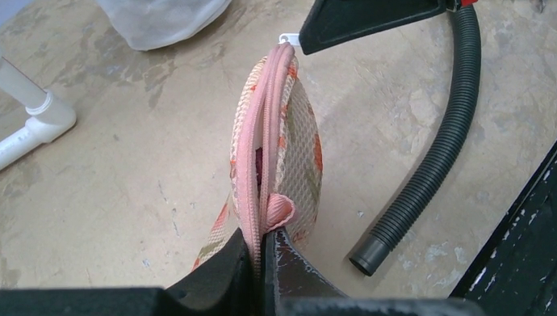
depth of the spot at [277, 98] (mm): 134
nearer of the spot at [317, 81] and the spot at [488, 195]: spot at [488, 195]
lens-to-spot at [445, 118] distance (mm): 322
